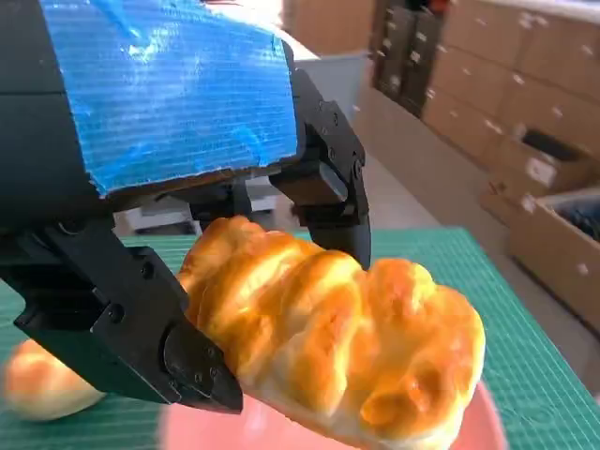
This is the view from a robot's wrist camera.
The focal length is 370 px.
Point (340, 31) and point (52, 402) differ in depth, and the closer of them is point (52, 402).
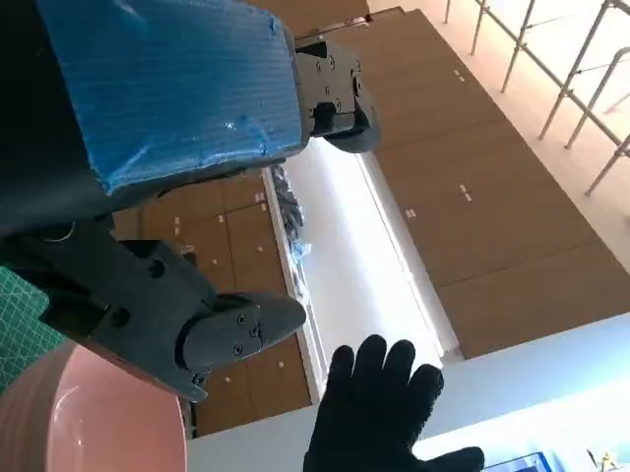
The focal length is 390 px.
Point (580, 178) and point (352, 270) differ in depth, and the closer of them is point (352, 270).
